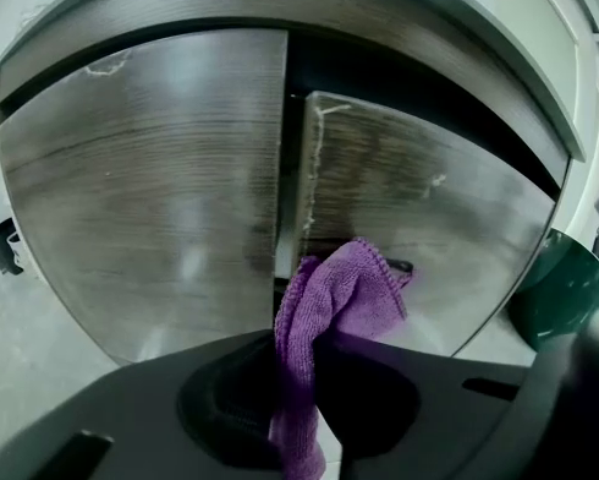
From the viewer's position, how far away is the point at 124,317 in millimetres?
188

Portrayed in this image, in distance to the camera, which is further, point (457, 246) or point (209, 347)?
point (457, 246)

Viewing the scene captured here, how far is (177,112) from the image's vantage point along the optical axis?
0.087 m

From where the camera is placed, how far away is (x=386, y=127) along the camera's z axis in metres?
0.070

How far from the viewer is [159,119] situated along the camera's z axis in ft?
0.285

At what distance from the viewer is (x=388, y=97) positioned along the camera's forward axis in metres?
0.096

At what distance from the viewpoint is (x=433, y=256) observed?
0.117 meters

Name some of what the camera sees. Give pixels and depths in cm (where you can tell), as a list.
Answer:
- purple cloth [336,303]: 9.4 cm
- sink cabinet [158,180]: 10.7 cm
- dark green bin [556,290]

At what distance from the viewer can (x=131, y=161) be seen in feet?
0.317

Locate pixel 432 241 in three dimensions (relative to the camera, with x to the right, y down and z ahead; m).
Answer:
(0.088, 0.001, 0.109)

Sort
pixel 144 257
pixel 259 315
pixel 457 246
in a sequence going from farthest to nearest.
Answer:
pixel 259 315
pixel 144 257
pixel 457 246

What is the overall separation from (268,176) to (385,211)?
7.4 cm

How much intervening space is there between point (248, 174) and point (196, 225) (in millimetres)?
58

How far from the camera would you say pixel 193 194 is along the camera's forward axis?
0.115 meters

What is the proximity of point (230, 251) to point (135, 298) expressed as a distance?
5.98 inches

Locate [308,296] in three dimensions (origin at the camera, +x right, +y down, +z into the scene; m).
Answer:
(0.005, 0.028, 0.089)

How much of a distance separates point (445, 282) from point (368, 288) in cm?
9.7

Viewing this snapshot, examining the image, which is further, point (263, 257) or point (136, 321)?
point (136, 321)
